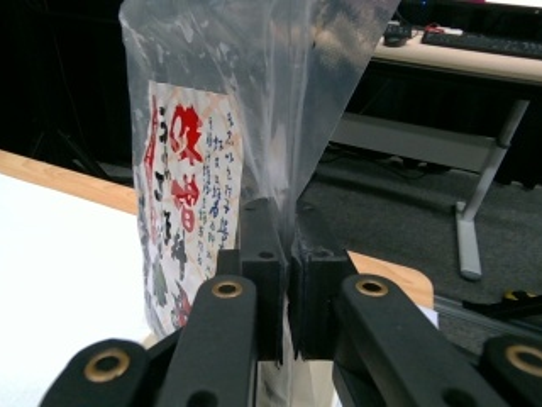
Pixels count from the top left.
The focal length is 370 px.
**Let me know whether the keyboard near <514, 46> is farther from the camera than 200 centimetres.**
no

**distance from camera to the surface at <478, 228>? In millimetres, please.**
1687 millimetres

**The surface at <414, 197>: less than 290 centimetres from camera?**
yes

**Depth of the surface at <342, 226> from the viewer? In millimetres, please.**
1598 millimetres

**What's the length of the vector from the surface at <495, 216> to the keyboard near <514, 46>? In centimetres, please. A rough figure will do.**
86 centimetres

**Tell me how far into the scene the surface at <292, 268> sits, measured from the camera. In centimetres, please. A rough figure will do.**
8 centimetres

